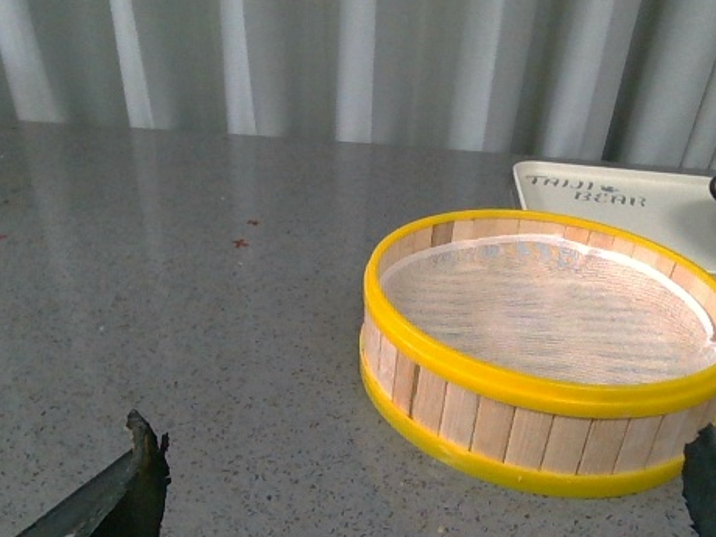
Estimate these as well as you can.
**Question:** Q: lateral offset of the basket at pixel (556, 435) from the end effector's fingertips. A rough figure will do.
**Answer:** right: 8 cm

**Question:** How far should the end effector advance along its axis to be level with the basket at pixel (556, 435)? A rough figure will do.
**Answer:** around 15 cm

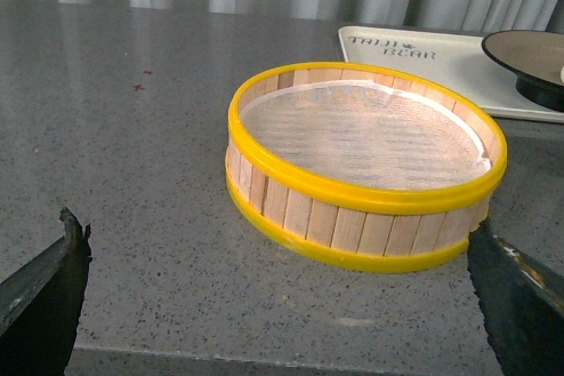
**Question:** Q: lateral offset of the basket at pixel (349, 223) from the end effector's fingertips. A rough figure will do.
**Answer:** right: 7 cm

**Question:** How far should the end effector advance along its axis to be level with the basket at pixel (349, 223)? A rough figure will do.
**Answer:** around 15 cm

